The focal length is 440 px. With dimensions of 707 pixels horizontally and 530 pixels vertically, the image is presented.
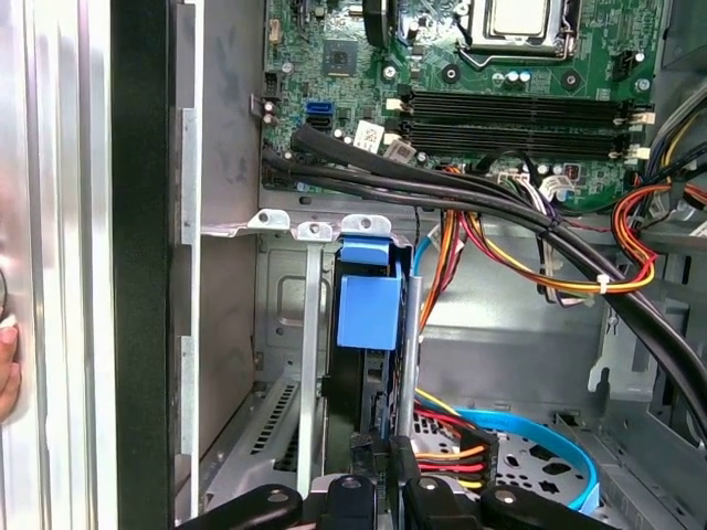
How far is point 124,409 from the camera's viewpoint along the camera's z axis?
0.150 meters

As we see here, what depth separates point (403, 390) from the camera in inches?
6.74

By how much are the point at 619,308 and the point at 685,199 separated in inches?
3.86

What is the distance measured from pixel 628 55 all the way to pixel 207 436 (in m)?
0.325

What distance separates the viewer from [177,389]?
6.05 inches

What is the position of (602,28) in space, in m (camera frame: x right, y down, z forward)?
(0.156, -0.152, 0.270)

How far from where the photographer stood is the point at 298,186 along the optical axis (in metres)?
0.285

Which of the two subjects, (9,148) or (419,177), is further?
(9,148)

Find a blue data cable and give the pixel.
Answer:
[552, 437]

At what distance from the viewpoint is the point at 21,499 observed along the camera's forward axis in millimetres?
357

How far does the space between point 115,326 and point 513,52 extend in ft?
0.890

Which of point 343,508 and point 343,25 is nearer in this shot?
point 343,508

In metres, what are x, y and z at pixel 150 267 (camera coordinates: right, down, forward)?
(-0.067, -0.001, 0.144)

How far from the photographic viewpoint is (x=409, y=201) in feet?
0.723

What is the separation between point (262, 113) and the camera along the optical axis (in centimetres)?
28.8

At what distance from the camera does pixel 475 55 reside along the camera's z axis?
27.7 cm

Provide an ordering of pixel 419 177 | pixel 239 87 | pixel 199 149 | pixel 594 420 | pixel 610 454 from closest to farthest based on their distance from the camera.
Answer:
1. pixel 199 149
2. pixel 419 177
3. pixel 239 87
4. pixel 610 454
5. pixel 594 420

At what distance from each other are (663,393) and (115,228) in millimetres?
354
